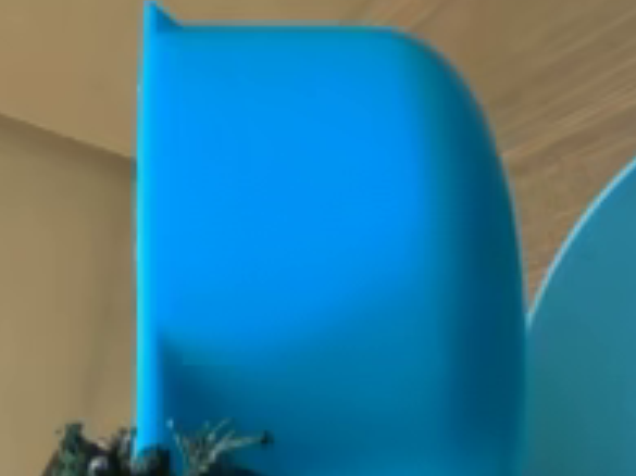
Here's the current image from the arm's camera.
I need the actual distance from point 161,268 to point 471,291, not the on-screen one. Tell me briefly.

Just about 3.0cm.

how far apart point 239,454 and point 500,278
Tell me briefly.

The distance is about 3.2cm.

What's the depth to point 216,327? Tell me briefly.

The depth is 10.0cm.

What's the camera depth reading for point 249,448? Tell me briefly.

It's roughly 10.0cm from the lens.

How much distance separates the camera from point 471,291? Tell me briefly.

10.7cm or so.

Estimate the distance from the camera to point 161,268. Tell me briefly.

Its depth is about 10.0cm.

Can you tell if point 500,278 is more than 6cm away from the camera? (yes/no)

yes

